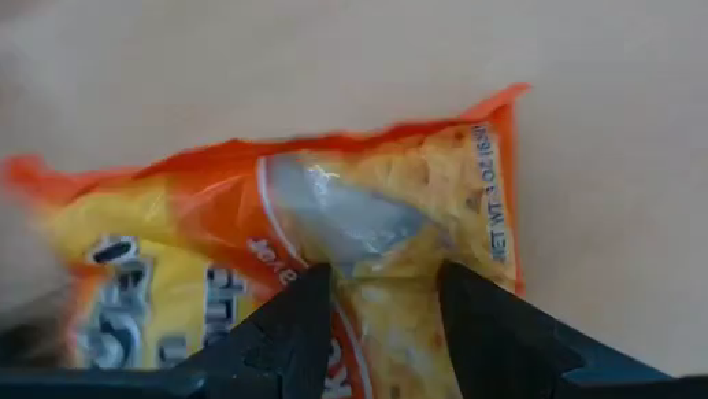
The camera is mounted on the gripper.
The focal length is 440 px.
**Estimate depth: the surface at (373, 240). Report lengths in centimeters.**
Depth: 9.4cm.

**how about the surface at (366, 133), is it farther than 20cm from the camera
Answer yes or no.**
no

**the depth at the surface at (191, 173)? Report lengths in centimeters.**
Roughly 9.8cm.

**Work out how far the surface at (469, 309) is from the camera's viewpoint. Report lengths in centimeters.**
Estimated at 8.6cm.

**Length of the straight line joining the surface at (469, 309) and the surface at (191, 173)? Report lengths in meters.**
I get 0.066m.

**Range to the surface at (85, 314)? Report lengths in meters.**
That's 0.097m.

